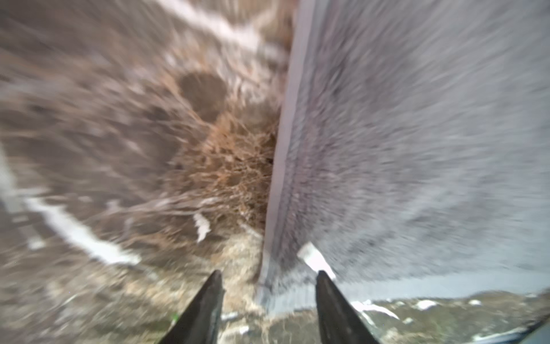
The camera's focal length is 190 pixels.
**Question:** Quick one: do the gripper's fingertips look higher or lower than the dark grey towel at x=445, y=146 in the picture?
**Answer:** Lower

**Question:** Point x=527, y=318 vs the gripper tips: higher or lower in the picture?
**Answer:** Lower

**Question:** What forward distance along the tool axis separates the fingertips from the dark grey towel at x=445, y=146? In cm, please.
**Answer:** 1.5 centimetres

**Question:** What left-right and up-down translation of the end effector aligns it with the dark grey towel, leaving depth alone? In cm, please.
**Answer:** Right 7.7 centimetres / up 6.0 centimetres

